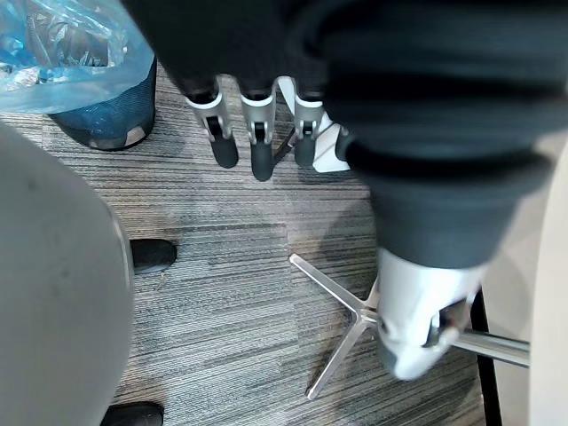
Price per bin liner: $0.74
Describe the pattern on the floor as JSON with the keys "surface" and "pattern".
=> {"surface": "floor", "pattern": "thin streaky lines in grey tones"}
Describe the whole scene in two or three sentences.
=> A robotic hand with black and silver fingers reaches over a grey floor with a streaky pattern. A dark container with a translucent bluish plastic bag is at the upper left, and a metal base with spread legs stands on the floor near the hand. A smooth pale grey shape fills much of the left edge.
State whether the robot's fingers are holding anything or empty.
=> Empty
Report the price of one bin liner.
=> One bin liner costs $0.74.
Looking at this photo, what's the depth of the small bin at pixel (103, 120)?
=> The depth is 42.5 cm.
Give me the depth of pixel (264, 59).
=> Maybe 6.4 cm.
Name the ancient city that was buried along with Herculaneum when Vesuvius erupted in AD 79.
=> The city of Pompeii was buried in that eruption.
